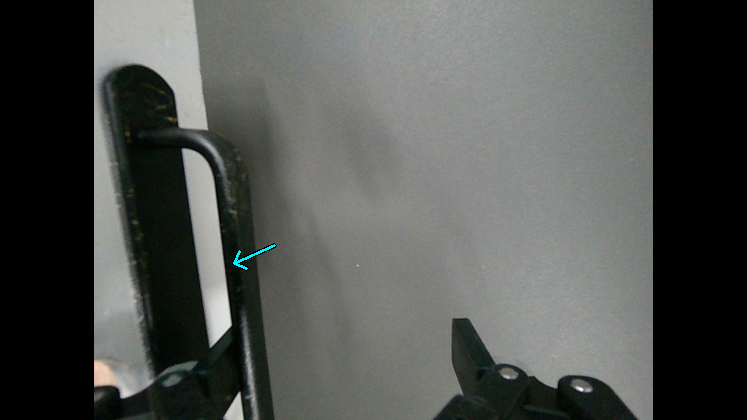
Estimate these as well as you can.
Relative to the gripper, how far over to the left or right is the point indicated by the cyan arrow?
The off-center distance of the point indicated by the cyan arrow from the gripper centerline is 3.8cm to the left.

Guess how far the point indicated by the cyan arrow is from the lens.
The point indicated by the cyan arrow appears at a camera distance of 11.4cm.

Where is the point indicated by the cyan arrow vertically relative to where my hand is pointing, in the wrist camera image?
In the wrist view, the vertical jog that puts the tool tip in line with the point indicated by the cyan arrow is 5.0cm up.

